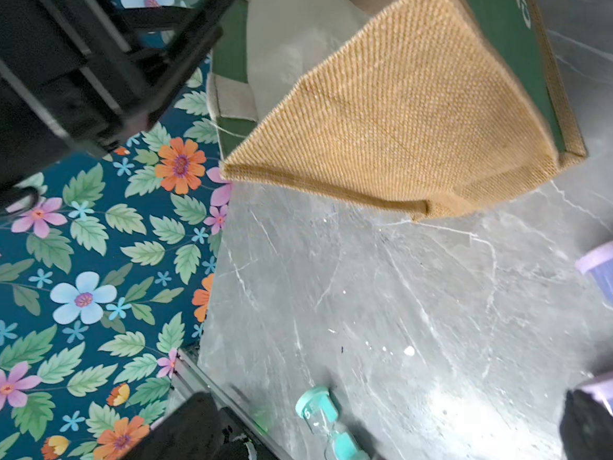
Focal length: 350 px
1. what's the real distance the surface at (413, 78) to the surface at (418, 215)
Report lengths in cm. Return JSON.
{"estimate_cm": 21.4}
2. What depth does the camera see the surface at (368, 0) at (cm)? Return JSON.
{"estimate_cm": 37.5}
3. Taking depth into account, what's the distance between the surface at (383, 426) and the surface at (212, 206) (cm)? Return JSON.
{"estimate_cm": 56.7}
4. Compute the norm of the vector from the surface at (24, 13) to the surface at (347, 287). Report lengths in cm. Return JSON.
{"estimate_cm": 39.1}
5. I need to know which of the surface at (347, 287) and the surface at (24, 13) is farther from the camera. Return JSON.
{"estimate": "surface at (347, 287)"}
6. Tell which is farther away: the surface at (418, 215) or the surface at (413, 78). Return JSON.
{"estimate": "surface at (418, 215)"}
